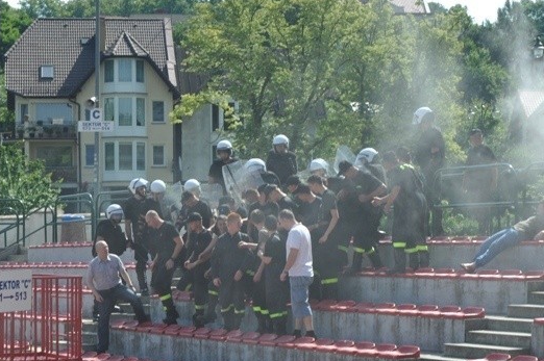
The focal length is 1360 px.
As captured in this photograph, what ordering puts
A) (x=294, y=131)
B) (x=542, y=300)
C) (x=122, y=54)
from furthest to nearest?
(x=122, y=54) → (x=294, y=131) → (x=542, y=300)

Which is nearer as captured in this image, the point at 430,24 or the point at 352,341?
the point at 352,341

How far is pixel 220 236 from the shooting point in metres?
16.6

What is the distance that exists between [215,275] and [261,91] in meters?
42.2

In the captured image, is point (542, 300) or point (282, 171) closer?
point (542, 300)

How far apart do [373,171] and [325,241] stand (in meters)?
1.21

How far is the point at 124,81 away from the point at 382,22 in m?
21.3

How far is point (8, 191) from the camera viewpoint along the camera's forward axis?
159 feet

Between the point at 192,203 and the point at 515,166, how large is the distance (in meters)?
4.35

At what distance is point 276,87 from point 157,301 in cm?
3986

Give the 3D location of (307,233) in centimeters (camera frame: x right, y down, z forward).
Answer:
(40, 59, 1510)

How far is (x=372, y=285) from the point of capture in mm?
16235

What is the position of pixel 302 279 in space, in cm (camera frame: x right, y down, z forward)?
(34, 110, 1506)

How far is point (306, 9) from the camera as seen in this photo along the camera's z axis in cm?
5924

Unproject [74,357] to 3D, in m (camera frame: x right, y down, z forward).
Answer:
(-2.17, 1.95, 15.02)

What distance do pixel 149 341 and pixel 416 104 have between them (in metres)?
43.9

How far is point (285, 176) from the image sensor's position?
61.5ft

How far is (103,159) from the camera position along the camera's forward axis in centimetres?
7779

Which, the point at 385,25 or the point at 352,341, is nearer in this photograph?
the point at 352,341

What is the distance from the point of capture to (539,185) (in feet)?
73.6

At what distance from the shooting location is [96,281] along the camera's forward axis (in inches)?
703

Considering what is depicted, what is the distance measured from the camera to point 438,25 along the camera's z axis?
64.7m

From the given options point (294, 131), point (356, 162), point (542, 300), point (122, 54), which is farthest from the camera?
point (122, 54)
